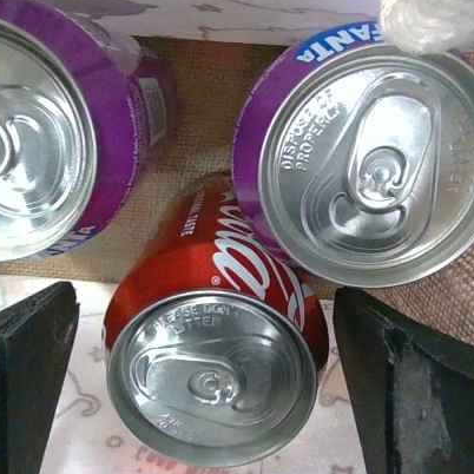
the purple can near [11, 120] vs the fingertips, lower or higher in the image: higher
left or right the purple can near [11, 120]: left
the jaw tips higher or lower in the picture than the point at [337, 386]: higher
